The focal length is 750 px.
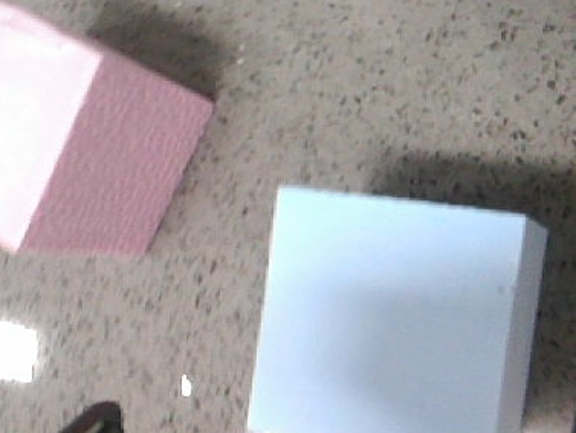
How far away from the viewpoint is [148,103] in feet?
0.754

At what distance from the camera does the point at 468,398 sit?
16.0cm

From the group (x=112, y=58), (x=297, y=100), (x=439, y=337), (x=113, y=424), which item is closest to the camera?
(x=113, y=424)

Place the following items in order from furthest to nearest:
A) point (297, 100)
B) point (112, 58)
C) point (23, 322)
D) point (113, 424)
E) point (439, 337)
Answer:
1. point (23, 322)
2. point (297, 100)
3. point (112, 58)
4. point (439, 337)
5. point (113, 424)

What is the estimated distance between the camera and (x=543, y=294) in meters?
0.212

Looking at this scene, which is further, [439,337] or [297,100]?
[297,100]

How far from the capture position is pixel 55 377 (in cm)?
28.0

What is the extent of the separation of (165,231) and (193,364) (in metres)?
0.047

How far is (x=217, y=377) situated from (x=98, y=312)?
52 mm

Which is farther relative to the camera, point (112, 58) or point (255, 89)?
point (255, 89)

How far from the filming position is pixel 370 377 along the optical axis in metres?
0.169

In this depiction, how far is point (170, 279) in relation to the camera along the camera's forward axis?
0.263 meters

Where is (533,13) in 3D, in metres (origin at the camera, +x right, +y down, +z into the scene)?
(0.072, -0.060, 0.220)

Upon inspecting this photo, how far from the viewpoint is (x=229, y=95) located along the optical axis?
0.258 m

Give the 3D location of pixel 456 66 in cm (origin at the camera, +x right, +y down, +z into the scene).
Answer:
(5.1, -4.5, 22.8)

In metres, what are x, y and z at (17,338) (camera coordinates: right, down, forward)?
(-0.100, 0.046, 0.288)

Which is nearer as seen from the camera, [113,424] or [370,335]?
[113,424]

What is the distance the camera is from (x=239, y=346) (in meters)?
0.250

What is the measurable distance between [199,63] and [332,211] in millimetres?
110

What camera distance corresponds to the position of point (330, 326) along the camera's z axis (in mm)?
174

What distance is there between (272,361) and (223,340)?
3.01 inches

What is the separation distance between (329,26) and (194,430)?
141 mm
